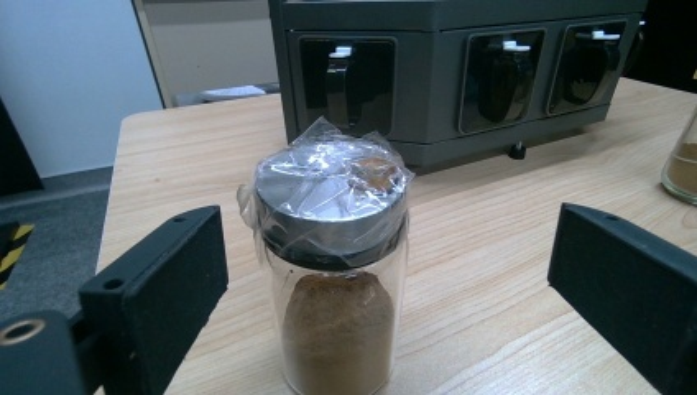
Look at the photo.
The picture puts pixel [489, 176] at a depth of 362mm.
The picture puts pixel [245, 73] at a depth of 1597mm.
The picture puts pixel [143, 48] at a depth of 1368mm.
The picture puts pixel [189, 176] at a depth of 382mm.
